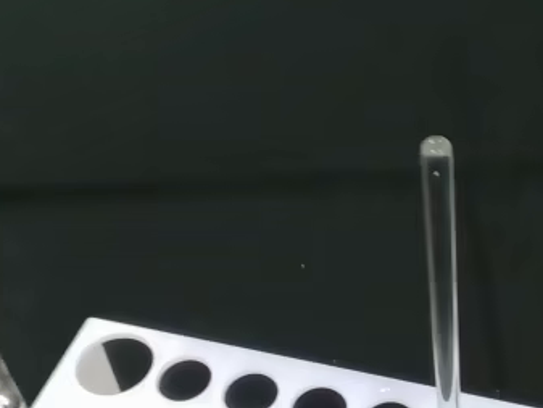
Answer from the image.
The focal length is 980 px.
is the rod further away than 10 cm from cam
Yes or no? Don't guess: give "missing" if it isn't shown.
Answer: yes
